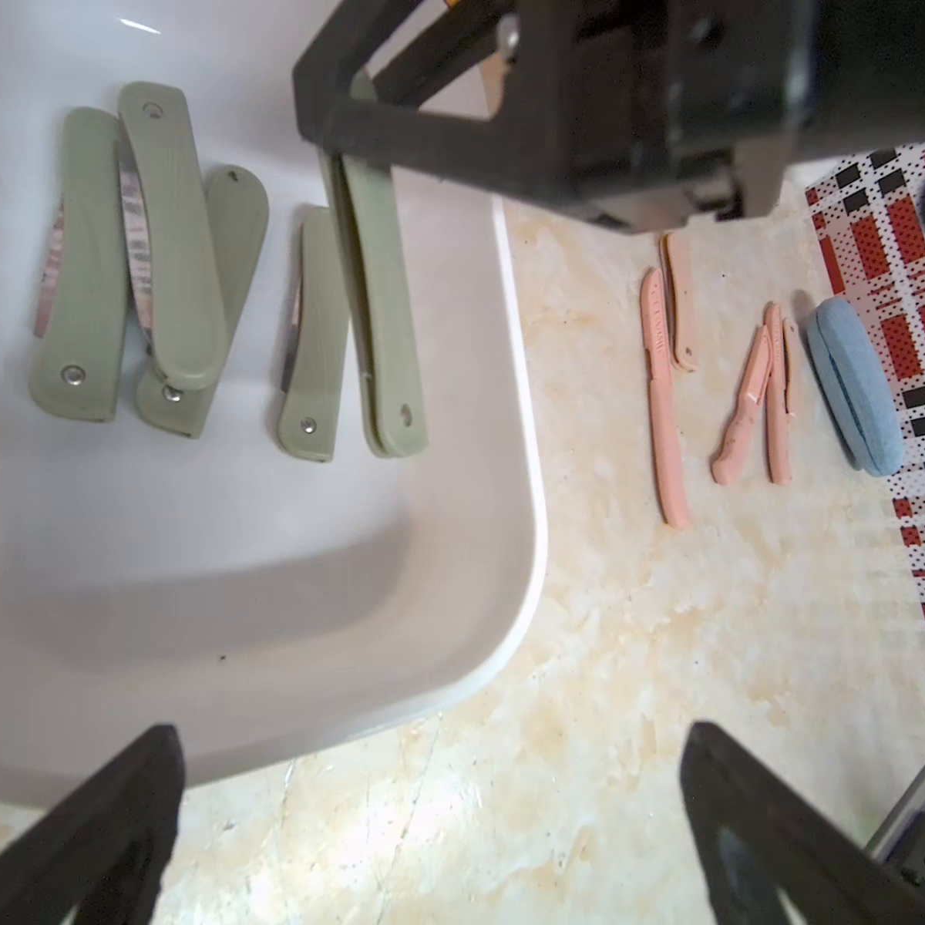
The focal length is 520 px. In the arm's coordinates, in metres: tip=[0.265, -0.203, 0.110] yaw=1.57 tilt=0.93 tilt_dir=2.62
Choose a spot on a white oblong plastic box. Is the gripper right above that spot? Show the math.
White oblong plastic box: at (64, 583)
Going straight down, the gripper lands at: (341, 721)
Gap right in the image ≈ -0.062 m
Gap up in the image ≈ 0.033 m
Image right, in the arm's axes = (cos(yaw), sin(yaw)) = (cos(1.57), sin(1.57)) = (0.001, 1.000)
Image up, in the arm's axes = (-sin(yaw), cos(yaw)) = (-1.000, 0.001)
Move = gap right × image right + gap up × image up = -0.062 × (0.001, 1.000) + 0.033 × (-1.000, 0.001) = (-0.033, -0.062) m
Target = tip + move = (0.265, -0.203) + (-0.033, -0.062) = (0.232, -0.265) m
Distance to move = √((-0.033)² + (-0.062)²) = 0.070 m
Lined up (within 0.02 m)? 0.070 ≥ 0.02, so no
